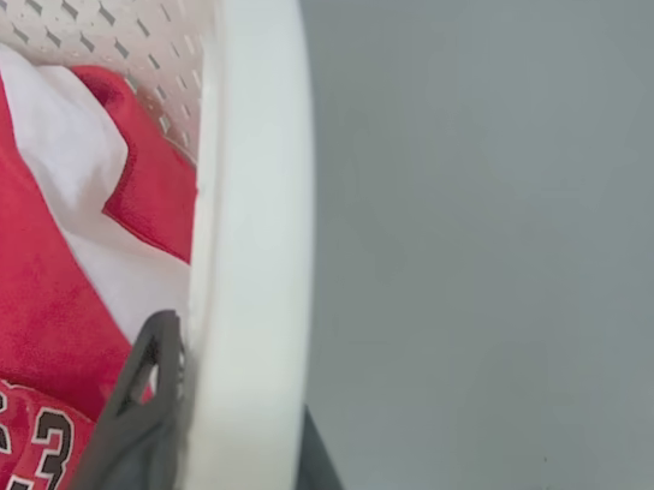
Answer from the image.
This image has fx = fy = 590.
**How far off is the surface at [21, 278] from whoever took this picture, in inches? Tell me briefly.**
Estimated at 5.6 inches.

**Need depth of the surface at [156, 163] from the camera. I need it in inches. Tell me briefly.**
Around 6.6 inches.

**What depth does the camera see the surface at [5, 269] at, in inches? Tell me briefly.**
Roughly 5.6 inches from the viewpoint.

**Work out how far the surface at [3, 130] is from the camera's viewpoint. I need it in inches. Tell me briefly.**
5.7 inches.

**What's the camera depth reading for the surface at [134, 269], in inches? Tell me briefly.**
That's 5.9 inches.

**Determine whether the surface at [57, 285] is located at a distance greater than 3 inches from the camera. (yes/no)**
yes

